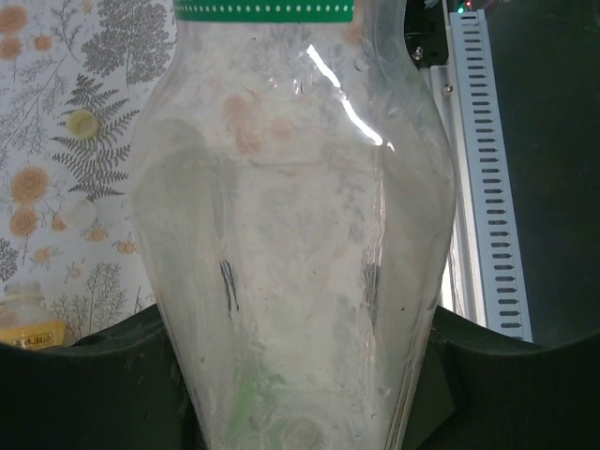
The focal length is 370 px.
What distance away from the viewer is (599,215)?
0.363 metres

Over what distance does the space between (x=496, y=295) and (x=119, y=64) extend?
1.553ft

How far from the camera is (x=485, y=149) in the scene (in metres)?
0.382

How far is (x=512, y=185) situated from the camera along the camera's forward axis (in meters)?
0.372

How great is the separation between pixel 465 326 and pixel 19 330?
0.351m

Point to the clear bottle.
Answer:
[300,234]

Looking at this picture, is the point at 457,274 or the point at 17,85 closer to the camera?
the point at 457,274

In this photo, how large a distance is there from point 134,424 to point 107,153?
391 mm

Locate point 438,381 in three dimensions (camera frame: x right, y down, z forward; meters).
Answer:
(0.028, 0.031, 0.072)

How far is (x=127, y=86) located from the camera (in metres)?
0.411

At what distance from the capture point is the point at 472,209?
0.368m

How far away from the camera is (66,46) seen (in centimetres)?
42.5

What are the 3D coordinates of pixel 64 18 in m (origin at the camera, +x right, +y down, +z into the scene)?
(-0.277, -0.248, 0.434)

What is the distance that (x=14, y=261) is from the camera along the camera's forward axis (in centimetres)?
37.1

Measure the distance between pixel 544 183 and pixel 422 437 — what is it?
381 mm

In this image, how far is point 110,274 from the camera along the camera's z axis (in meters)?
0.365

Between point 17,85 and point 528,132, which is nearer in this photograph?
point 528,132

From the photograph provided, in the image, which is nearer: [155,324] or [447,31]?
[155,324]
